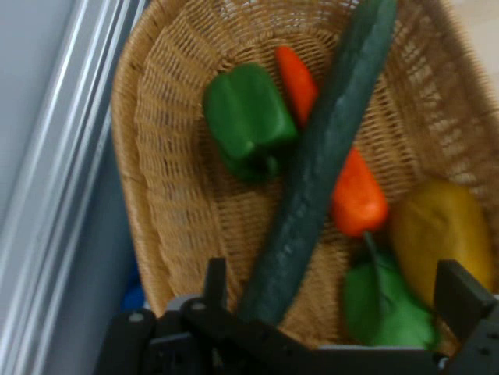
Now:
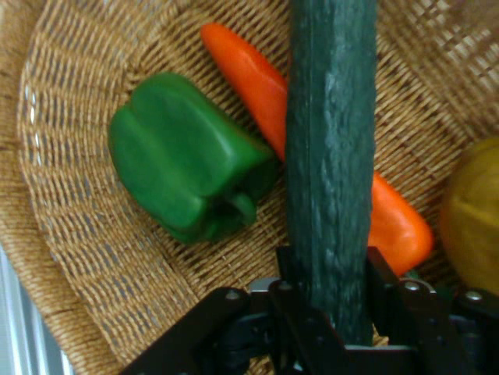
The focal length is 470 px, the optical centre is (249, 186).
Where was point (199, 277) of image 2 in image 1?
[217, 207]
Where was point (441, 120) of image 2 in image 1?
[411, 164]
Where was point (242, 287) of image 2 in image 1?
[246, 224]
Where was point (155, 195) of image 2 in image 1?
[224, 132]
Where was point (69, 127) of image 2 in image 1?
[172, 76]
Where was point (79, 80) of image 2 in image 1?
[191, 50]
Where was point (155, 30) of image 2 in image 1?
[253, 41]
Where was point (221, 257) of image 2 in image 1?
[239, 200]
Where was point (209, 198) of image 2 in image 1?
[258, 145]
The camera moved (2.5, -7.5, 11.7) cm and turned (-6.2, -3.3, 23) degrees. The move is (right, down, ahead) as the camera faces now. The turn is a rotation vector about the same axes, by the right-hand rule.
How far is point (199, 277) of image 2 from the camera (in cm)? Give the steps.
Match in image 1: (217, 207)
Lens distortion: small
Without the rotation = (217, 207) rotated by (6.2, 3.3, -23) degrees = (244, 163)
Disparity in y = 163 - 277 = -114 px
Pixels from centre = 163 - 186 = -23 px
Depth = (focal length * move down - pixels from centre * move ahead) / disparity = (470 * (-7.5) - (-23) * 11.7) / (-114) = (-3525 - (-269.1)) / (-114) = -3255.9 / (-114) = 28.6 cm
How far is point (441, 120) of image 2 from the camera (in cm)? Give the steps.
Match in image 1: (411, 164)
Lens distortion: small
Without the rotation = (411, 164) rotated by (6.2, 3.3, -23) degrees = (412, 43)
Disparity in y = 43 - 120 = -77 px
Pixels from centre = 43 - 186 = -143 px
Depth = (focal length * move down - pixels from centre * move ahead) / disparity = (470 * (-7.5) - (-143) * 11.7) / (-77) = (-3525 - (-1673.1)) / (-77) = -1851.9 / (-77) = 24.1 cm
